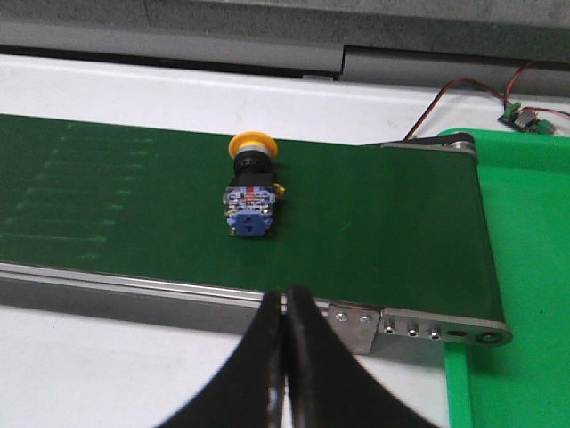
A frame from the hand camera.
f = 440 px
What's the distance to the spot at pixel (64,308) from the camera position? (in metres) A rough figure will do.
0.35 metres
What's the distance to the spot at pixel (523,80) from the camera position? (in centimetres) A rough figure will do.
50 centimetres
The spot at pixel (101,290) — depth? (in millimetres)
301 millimetres
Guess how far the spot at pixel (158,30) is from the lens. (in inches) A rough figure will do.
20 inches
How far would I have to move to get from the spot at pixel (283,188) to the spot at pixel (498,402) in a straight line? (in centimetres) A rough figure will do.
21 centimetres
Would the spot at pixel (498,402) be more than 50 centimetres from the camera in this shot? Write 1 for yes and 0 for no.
0
